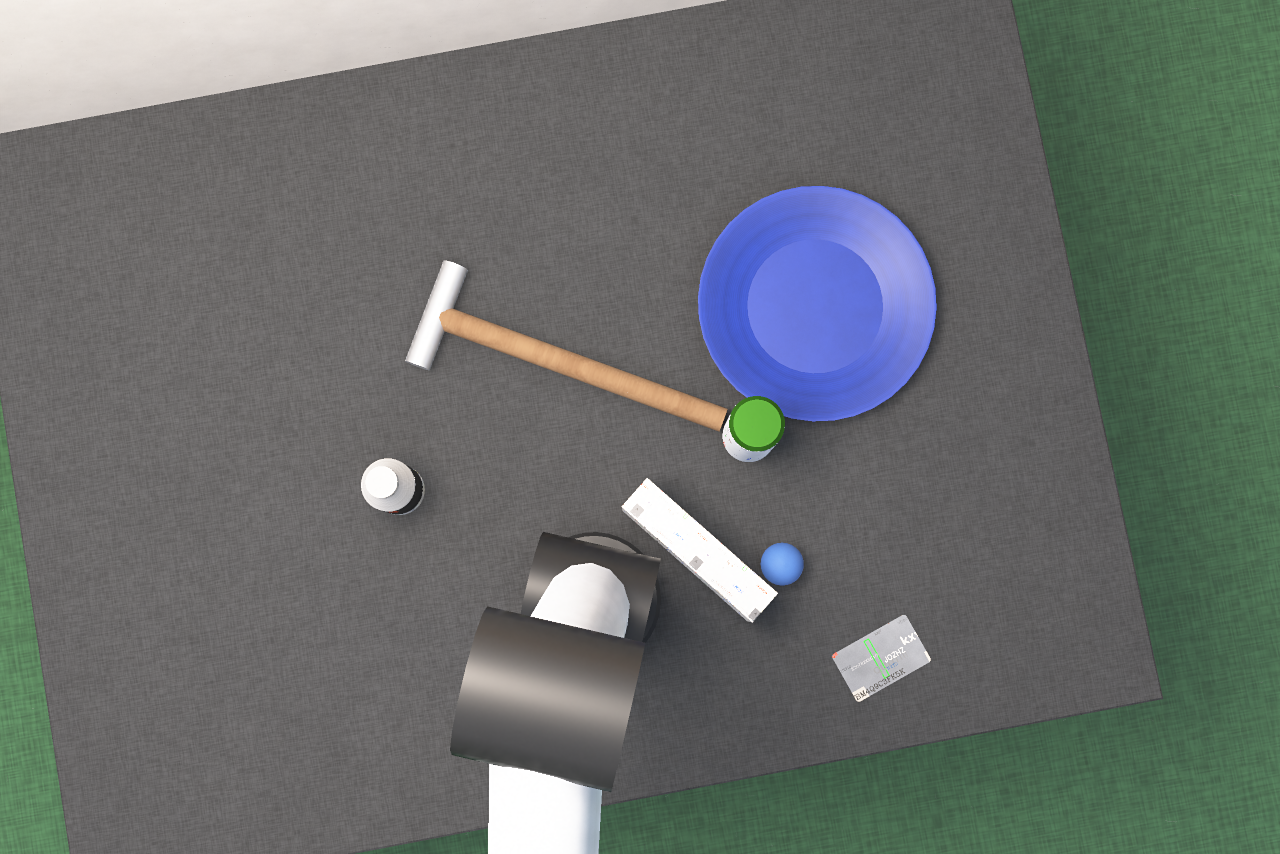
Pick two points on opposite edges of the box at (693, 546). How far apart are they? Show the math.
Real size: about 16.7 cm
Edges: (633, 493), (763, 608)
Apparent size = sqrt((763 - 633)^2 + (608 - 493)^2) = 174 px
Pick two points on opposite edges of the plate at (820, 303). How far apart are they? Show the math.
Real size: about 24.1 cm
Edges: (711, 249), (923, 355)
Apparent size = sqrt((923 - 711)^2 + (355 - 249)^2) = 237 px
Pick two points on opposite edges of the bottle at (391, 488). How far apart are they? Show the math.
Real size: about 5.0 cm
Edges: (381, 510), (404, 464)
Apparent size = sqrt((404 - 381)^2 + (510 - 464)^2) = 51 px
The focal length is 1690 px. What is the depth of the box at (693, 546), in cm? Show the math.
Depth = focal length * real size / apparent size = 1690 * 16.7 / 174 = 162.2 cm
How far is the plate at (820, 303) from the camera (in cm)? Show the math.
Depth = focal length * real size / apparent size = 1690 * 24.1 / 237 = 171.9 cm
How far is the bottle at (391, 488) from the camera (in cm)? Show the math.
Depth = focal length * real size / apparent size = 1690 * 5.0 / 51 = 165.7 cm
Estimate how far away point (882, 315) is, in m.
1.73
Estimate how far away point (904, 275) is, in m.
1.73
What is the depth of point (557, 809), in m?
1.14
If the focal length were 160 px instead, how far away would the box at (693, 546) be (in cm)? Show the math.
Depth = focal length * real size / apparent size = 160 * 16.7 / 174 = 15.4 cm
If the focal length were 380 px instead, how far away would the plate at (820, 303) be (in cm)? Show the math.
Depth = focal length * real size / apparent size = 380 * 24.1 / 237 = 38.6 cm
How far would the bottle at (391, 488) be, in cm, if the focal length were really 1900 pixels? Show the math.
Depth = focal length * real size / apparent size = 1900 * 5.0 / 51 = 186.3 cm
